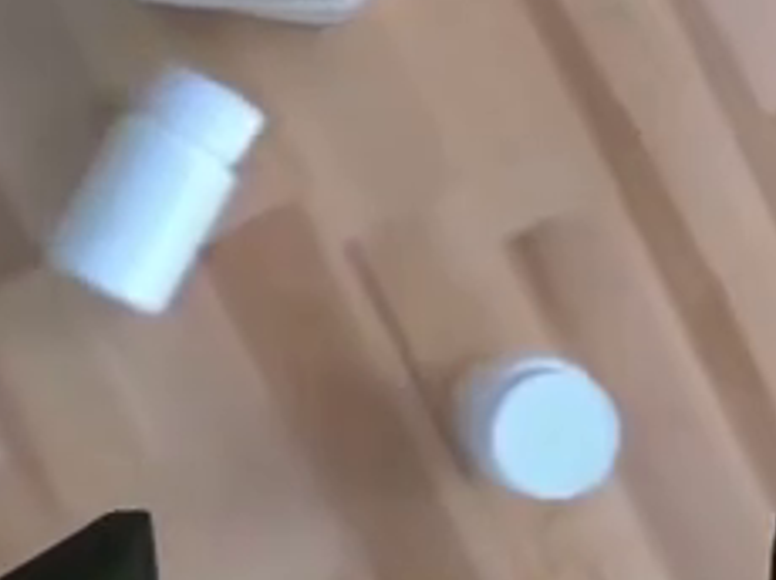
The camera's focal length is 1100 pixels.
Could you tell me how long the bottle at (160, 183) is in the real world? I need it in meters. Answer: 0.071 m
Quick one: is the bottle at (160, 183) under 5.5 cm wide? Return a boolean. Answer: true
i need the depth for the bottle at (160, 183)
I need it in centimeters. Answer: 32.3 cm
